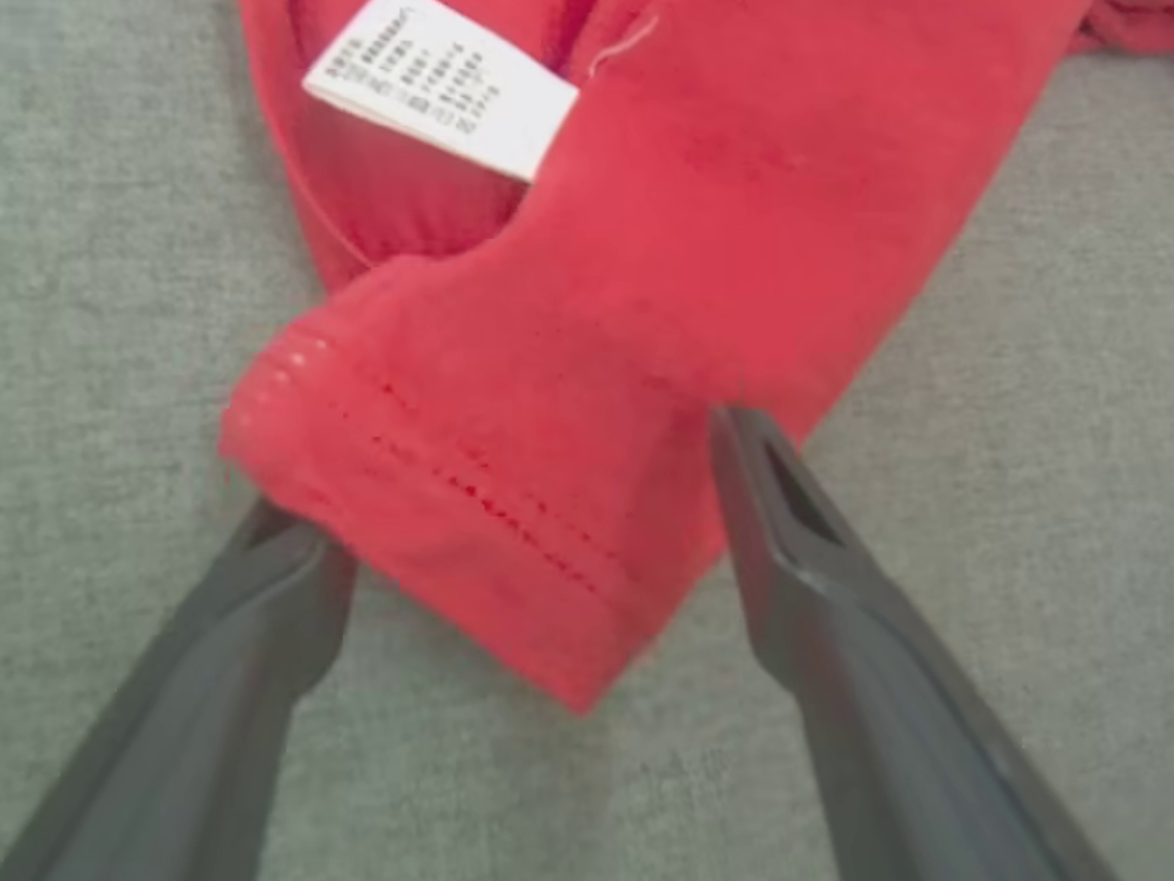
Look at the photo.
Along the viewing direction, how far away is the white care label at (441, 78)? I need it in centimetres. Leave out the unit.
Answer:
12.5
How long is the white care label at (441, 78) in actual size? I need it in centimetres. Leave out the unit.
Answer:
3.4
